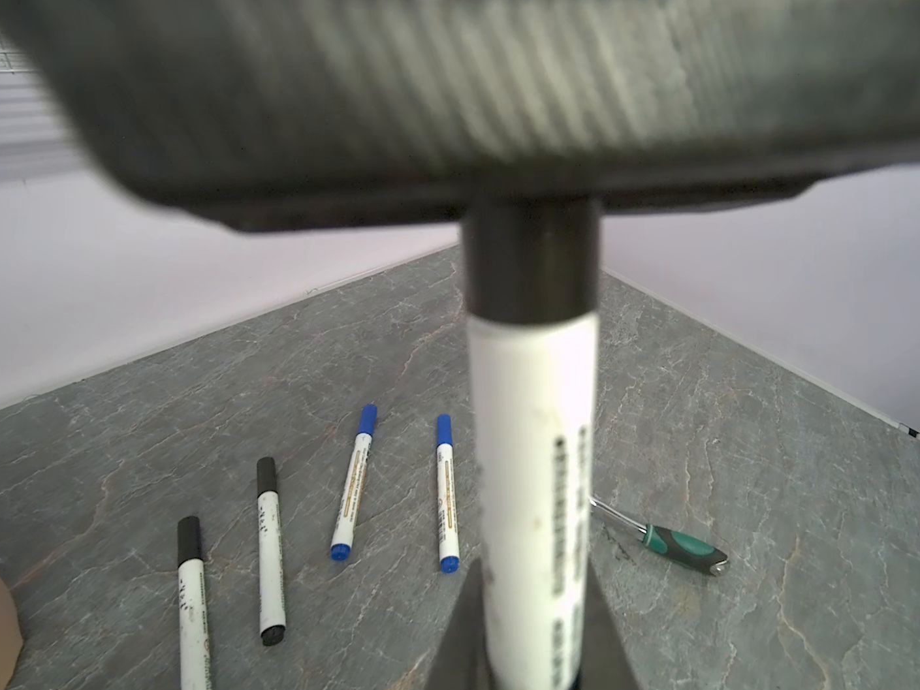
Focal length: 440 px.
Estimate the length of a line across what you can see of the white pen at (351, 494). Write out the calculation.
Physical size ≈ 13.4 cm
Edge pixels: (338, 561), (371, 404)
Size in the image = √((371 − 338)² + (561 − 404)²) = 160 px
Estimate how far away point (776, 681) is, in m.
0.293
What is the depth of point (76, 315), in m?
0.426
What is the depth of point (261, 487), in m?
0.347
